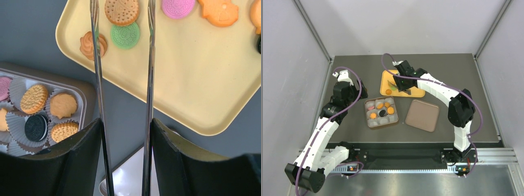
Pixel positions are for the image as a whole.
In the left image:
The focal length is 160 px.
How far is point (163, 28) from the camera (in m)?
0.237
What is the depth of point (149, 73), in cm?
25.4
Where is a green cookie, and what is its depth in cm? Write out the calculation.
Pixel: (125, 35)
Opposite edges: (111, 38), (140, 34)
Span in the image = √((140 − 111)² + (38 − 34)²) = 29 px
Physical span ≈ 4.3 cm
Distance = focal length × physical span / span in the image = 160 × 4.3 / 29 = 23.7 cm
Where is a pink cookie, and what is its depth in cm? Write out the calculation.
Pixel: (177, 7)
Opposite edges: (162, 9), (192, 9)
Span in the image = 192 − 162 = 30 px
Physical span ≈ 4.1 cm
Distance = focal length × physical span / span in the image = 160 × 4.1 / 30 = 21.9 cm
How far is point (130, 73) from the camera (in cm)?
25.5
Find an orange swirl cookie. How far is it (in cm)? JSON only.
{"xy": [87, 45], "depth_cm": 23.7}
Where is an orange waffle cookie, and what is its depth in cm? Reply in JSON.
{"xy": [121, 11], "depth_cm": 22.1}
